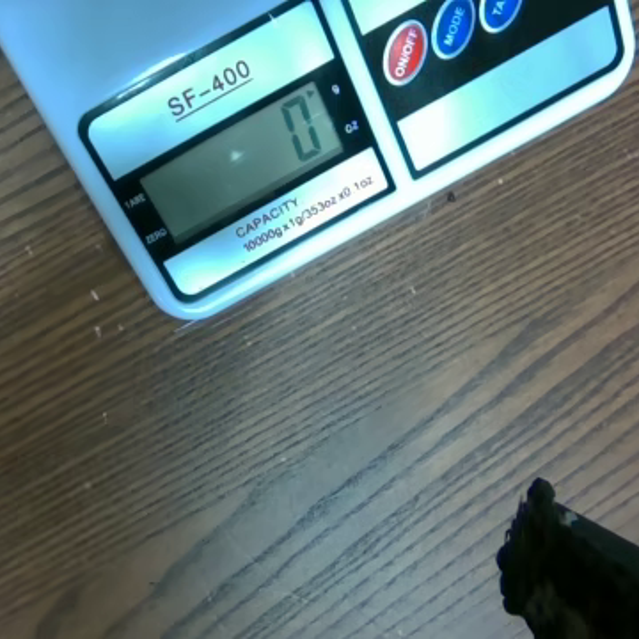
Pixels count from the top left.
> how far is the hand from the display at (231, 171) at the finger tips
It's 9.1 cm.
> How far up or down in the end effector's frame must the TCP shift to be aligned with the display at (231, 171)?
It's 4.1 cm up in the gripper's frame.
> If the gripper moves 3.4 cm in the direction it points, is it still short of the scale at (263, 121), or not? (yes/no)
yes
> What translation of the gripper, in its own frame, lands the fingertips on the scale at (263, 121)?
Move 0.5 cm right, 5.3 cm up and 8.5 cm forward.
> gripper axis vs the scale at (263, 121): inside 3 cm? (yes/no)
no
